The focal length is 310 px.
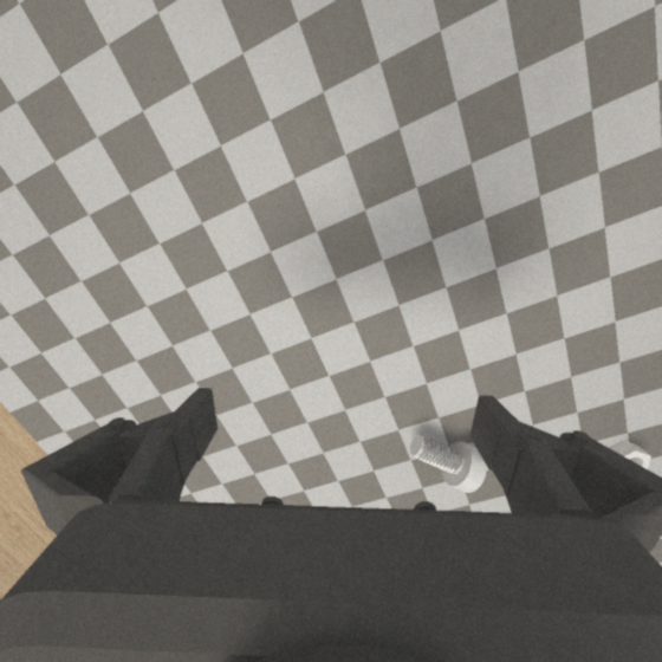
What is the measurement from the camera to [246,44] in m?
0.18

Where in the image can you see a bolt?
[453,461]

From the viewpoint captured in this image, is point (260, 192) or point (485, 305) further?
point (485, 305)

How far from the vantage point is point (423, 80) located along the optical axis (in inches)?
7.37

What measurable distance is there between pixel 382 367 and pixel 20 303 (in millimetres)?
299

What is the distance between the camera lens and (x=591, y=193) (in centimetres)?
20.5

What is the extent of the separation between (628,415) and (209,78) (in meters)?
0.41

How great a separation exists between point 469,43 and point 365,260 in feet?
0.45

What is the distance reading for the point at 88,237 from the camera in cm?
22.8

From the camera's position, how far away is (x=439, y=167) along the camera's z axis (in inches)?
8.00

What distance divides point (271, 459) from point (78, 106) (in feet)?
1.00

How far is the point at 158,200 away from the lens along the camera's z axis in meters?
0.22

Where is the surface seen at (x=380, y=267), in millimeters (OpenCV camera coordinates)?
(36, -47, 228)

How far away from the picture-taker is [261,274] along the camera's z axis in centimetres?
23.3

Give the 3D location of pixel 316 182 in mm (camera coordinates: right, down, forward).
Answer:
(-10, -101, 209)

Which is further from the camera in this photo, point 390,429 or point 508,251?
point 390,429

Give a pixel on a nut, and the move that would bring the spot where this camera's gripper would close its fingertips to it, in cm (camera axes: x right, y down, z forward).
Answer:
[631,452], offset (25.1, 6.9, 13.2)

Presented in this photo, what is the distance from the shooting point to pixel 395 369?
0.842 ft

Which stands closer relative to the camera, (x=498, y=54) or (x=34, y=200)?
(x=498, y=54)
